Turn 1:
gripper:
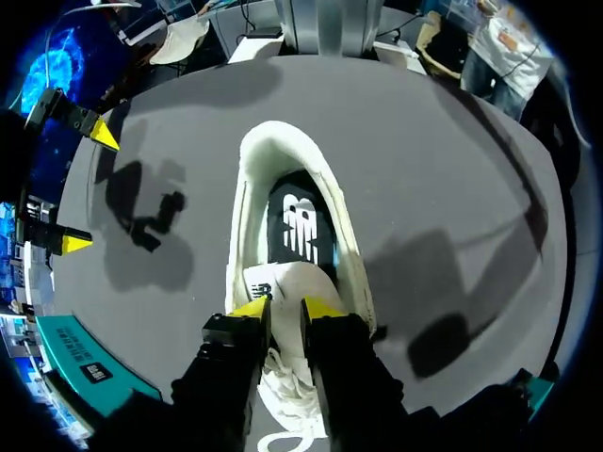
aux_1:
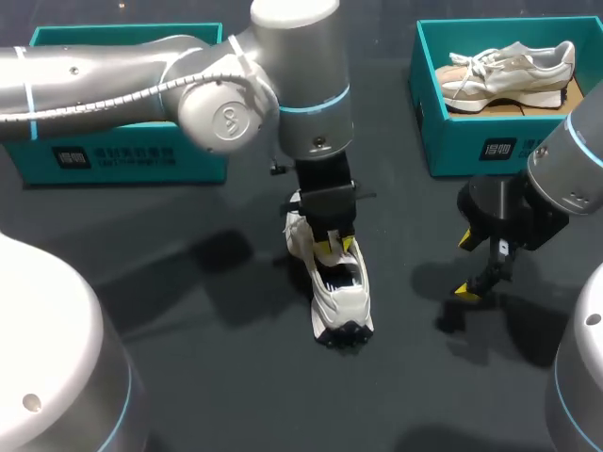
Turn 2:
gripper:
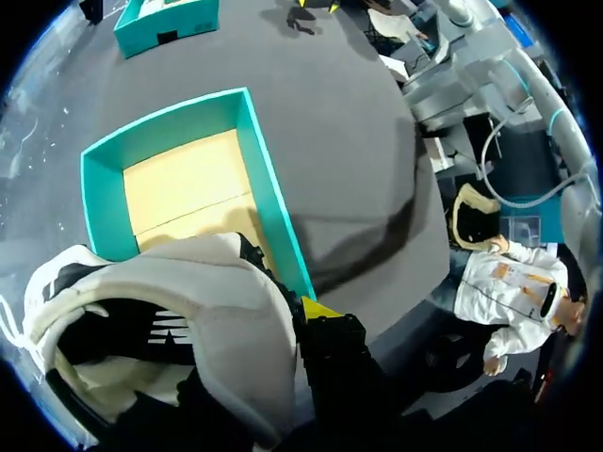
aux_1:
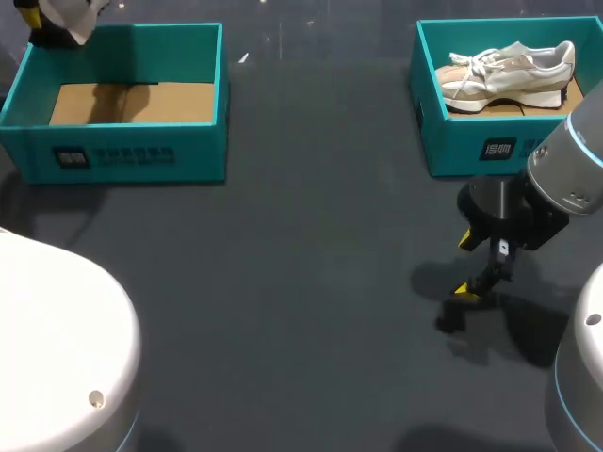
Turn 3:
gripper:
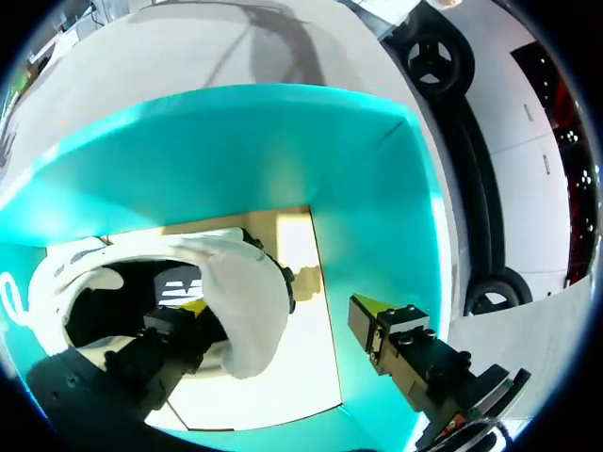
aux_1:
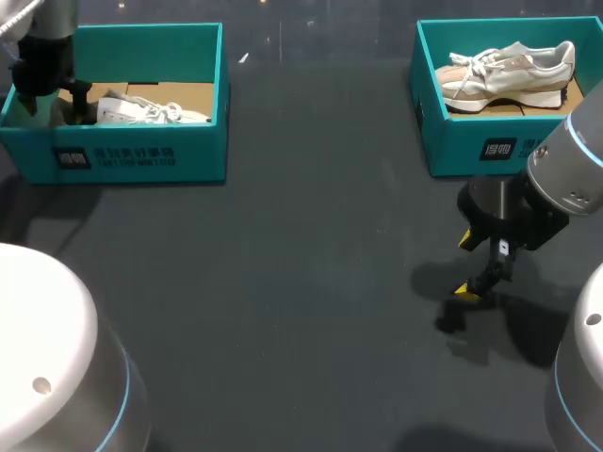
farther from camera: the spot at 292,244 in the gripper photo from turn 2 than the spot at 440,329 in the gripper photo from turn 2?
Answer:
No
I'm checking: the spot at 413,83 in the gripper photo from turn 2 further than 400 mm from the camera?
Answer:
Yes
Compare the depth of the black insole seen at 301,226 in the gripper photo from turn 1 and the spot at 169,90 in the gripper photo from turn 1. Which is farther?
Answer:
I'd go with the spot at 169,90 in the gripper photo from turn 1.
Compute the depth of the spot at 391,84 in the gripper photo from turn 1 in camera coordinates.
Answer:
It's 238 mm away.
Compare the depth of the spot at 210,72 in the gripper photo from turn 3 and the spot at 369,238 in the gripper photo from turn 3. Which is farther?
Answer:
The spot at 210,72 in the gripper photo from turn 3 lies farther out.
